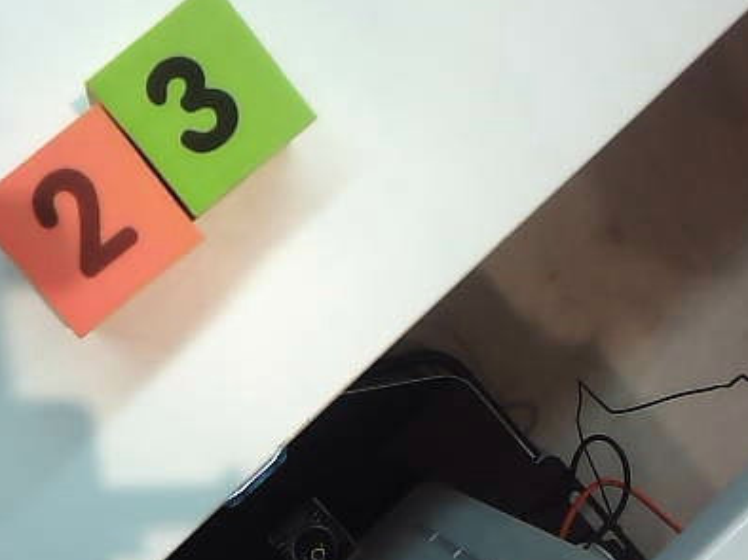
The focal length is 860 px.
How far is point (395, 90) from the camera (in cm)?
32.0
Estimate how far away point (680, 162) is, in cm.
107.7
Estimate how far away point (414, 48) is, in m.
0.320
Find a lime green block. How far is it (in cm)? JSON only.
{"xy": [200, 93], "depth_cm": 26.0}
